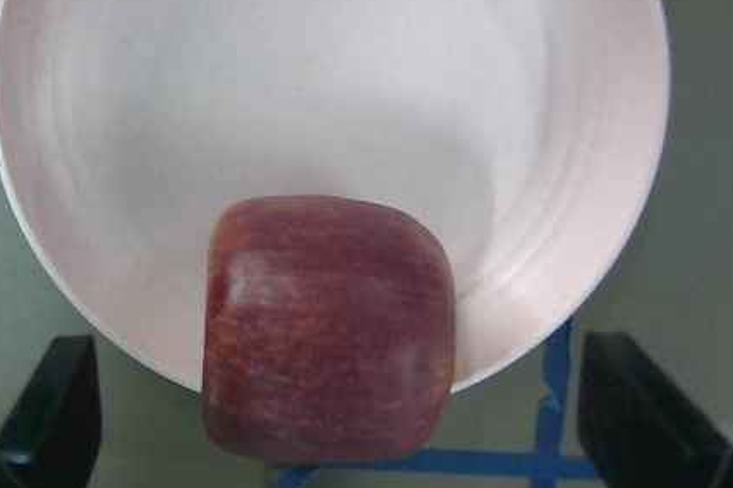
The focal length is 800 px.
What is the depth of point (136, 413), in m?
0.287
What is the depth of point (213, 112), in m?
0.255
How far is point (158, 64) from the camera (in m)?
0.251
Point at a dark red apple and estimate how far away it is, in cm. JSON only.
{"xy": [330, 294], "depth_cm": 19.8}
